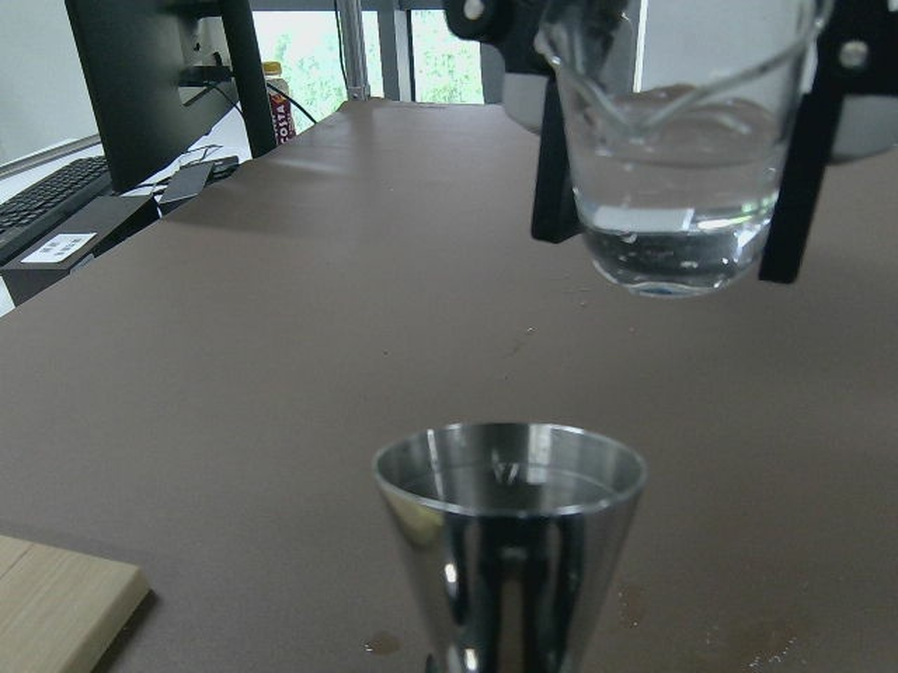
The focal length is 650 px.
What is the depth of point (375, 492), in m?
0.38
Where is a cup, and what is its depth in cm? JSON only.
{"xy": [678, 143], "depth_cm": 11.4}
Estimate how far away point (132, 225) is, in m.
0.87
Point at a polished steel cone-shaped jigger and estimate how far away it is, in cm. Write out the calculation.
Location: (500, 589)
Edge pixels: (403, 548), (620, 548)
Size in pixels = 620 - 403 = 217 px
Real size: about 3.6 cm
Distance from the camera = focal length * real size / size in pixels = 650 * 3.6 / 217 = 10.8 cm
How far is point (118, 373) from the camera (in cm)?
48.8
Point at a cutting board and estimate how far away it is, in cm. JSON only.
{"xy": [66, 602], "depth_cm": 30.1}
